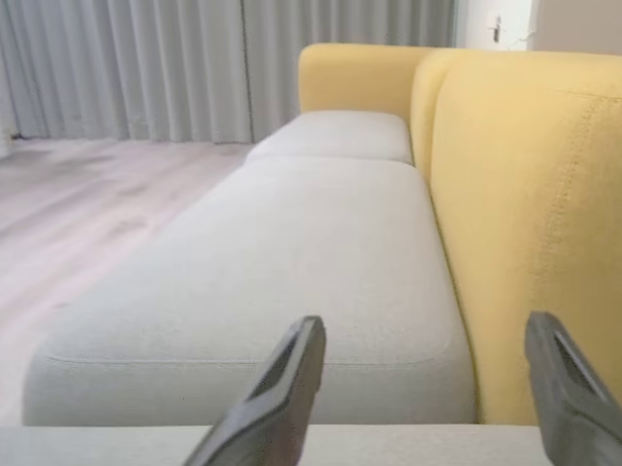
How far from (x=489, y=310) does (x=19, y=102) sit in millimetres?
4191

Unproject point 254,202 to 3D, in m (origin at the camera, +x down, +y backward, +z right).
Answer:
(-0.062, -1.115, -0.115)

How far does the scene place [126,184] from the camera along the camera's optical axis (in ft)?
9.043

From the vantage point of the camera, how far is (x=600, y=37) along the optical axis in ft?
3.424

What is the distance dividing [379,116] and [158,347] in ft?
6.751

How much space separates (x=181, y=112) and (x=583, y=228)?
3.713 meters

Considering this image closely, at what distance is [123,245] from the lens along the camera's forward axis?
194.2 centimetres

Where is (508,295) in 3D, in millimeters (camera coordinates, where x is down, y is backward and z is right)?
(68, -524, 218)

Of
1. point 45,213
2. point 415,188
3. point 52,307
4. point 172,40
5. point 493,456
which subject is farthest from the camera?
point 172,40

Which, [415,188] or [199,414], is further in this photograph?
[415,188]

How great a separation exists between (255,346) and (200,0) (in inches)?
136.08

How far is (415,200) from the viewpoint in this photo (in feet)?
3.880

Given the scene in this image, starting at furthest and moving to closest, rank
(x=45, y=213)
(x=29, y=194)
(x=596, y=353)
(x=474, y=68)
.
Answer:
1. (x=29, y=194)
2. (x=45, y=213)
3. (x=474, y=68)
4. (x=596, y=353)

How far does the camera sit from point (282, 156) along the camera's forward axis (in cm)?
160.6

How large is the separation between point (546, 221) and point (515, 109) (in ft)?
0.697

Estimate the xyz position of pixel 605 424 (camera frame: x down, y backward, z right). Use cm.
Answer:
(3.0, -6.9, 4.6)

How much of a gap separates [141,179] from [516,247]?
2625 mm

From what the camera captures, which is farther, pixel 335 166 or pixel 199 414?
pixel 335 166

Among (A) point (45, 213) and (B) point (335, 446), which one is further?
(A) point (45, 213)

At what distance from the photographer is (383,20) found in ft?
11.414

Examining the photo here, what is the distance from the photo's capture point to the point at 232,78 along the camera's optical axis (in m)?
3.745

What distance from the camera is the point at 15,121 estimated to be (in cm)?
406.3

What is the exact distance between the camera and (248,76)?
3.727 meters
